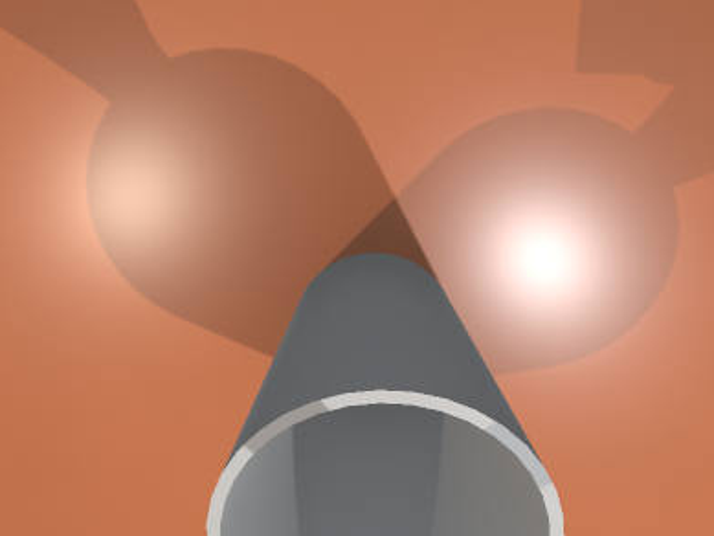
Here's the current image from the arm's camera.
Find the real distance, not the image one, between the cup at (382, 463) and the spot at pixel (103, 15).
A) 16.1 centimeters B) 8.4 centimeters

A

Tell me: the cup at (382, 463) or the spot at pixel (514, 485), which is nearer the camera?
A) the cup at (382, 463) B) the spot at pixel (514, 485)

B

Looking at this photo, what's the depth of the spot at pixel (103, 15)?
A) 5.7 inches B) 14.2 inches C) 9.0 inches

C

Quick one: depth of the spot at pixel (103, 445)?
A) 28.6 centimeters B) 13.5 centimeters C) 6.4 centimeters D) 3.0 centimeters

A

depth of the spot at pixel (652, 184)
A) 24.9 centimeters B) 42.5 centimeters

A

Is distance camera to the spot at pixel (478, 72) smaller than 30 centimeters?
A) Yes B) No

A

